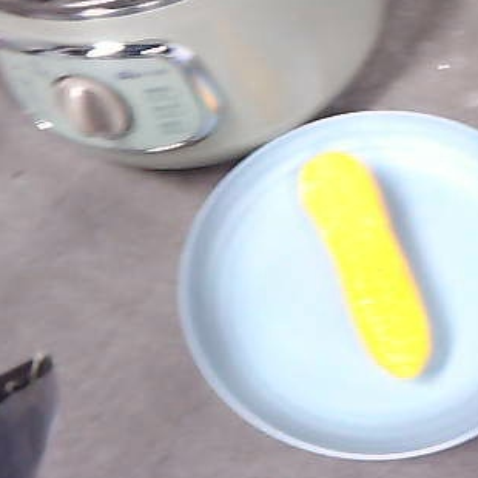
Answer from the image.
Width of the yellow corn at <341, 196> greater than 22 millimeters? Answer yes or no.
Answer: yes
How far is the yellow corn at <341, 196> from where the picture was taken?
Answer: Looks like 36.0 centimeters.
